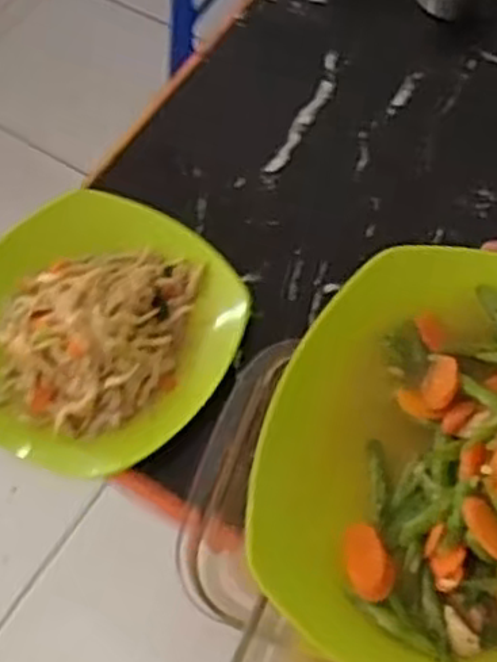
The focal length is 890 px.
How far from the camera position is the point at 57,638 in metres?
1.360

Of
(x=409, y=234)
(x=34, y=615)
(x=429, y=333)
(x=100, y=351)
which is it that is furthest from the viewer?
(x=34, y=615)

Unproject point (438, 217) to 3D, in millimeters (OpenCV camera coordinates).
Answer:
(159, -96, 755)

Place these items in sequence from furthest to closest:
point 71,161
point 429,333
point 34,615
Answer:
point 71,161, point 34,615, point 429,333

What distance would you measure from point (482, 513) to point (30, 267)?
44.0 centimetres

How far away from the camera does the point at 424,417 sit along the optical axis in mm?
457

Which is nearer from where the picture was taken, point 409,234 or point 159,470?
point 159,470

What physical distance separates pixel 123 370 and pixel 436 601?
314 millimetres

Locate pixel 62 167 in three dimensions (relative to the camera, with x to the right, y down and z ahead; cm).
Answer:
(-38.1, -33.6, 181.6)

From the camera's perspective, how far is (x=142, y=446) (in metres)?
0.658

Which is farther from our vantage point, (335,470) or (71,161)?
(71,161)

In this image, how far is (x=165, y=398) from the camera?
2.213ft

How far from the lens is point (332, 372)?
470 mm

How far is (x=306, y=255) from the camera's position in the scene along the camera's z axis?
738 millimetres

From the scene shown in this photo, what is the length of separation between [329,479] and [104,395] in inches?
10.22

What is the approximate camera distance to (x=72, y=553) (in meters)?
1.395

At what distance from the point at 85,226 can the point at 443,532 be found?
0.420 metres

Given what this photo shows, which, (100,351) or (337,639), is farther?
(100,351)

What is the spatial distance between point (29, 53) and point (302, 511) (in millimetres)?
1564

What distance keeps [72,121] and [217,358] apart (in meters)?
1.278

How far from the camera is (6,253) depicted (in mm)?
716

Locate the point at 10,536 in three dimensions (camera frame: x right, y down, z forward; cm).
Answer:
(-38.5, 33.3, 143.0)

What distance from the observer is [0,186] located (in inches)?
71.53
